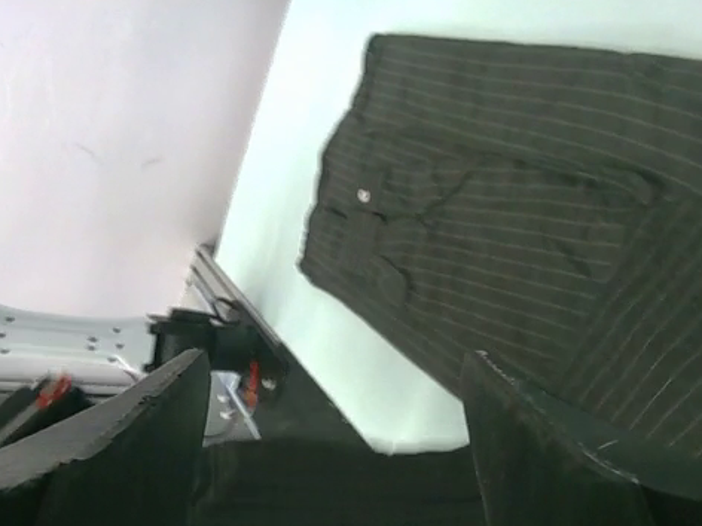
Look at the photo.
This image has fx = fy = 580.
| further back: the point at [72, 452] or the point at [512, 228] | The point at [512, 228]. |
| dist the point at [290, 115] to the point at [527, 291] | 490 millimeters. |
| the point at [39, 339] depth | 607 millimeters. |
